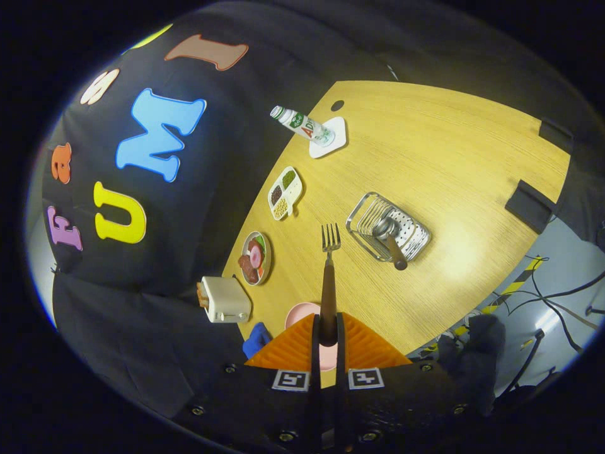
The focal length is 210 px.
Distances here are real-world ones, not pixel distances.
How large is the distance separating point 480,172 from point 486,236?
0.387ft

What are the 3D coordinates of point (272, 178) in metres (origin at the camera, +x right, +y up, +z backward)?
(-0.124, 0.225, -0.808)

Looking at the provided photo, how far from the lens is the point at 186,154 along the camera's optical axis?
65.2 centimetres

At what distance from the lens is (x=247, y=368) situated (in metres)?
0.067

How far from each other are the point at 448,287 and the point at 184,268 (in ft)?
3.765

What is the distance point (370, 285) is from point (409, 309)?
9.5cm

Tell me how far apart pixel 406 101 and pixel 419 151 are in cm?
19.5

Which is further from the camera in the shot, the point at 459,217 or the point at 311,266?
the point at 311,266

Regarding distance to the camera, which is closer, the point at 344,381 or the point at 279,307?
the point at 344,381

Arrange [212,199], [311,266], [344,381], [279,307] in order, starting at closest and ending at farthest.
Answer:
[344,381] < [311,266] < [279,307] < [212,199]

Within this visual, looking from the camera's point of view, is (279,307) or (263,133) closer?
(279,307)

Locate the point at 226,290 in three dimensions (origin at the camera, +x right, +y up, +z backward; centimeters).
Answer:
(-29.8, -27.1, -72.3)

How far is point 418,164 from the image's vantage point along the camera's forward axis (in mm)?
324

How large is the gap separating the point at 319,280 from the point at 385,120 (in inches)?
18.82

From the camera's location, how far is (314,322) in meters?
0.121

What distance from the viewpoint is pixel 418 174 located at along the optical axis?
32.0cm

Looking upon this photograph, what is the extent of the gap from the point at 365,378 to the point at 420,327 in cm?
26.2

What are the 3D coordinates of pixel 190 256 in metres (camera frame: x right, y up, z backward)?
(-0.585, -0.163, -0.946)

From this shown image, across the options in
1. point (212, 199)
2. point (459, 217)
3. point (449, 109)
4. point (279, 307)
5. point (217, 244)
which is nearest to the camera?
point (459, 217)

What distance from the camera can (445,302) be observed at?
22.3 cm

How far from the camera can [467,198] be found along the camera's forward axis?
235mm

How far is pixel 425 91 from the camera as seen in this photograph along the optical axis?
0.326 m

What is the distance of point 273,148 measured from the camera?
77.1cm
